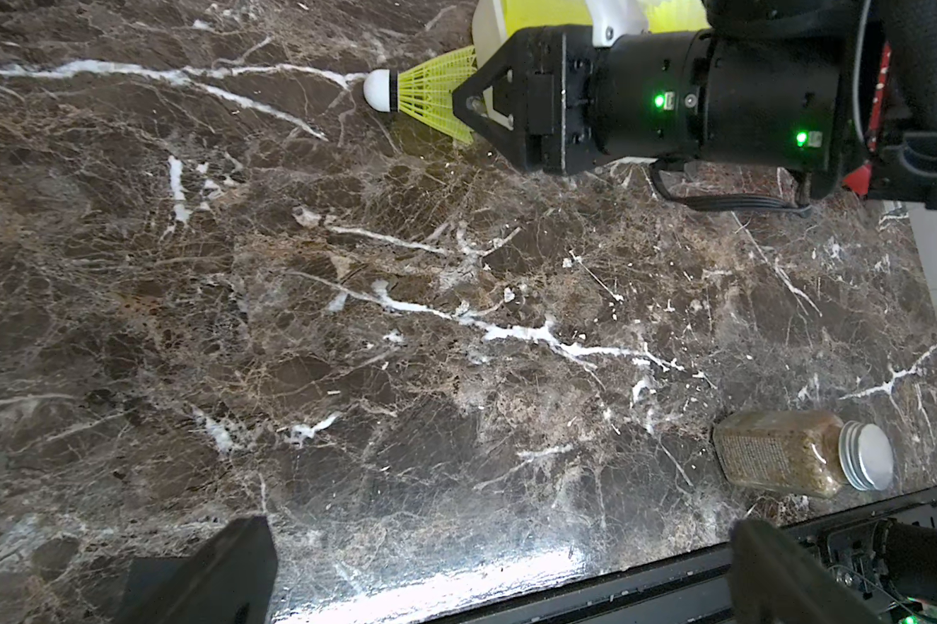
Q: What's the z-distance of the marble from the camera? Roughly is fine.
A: 27 centimetres.
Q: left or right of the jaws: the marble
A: Left.
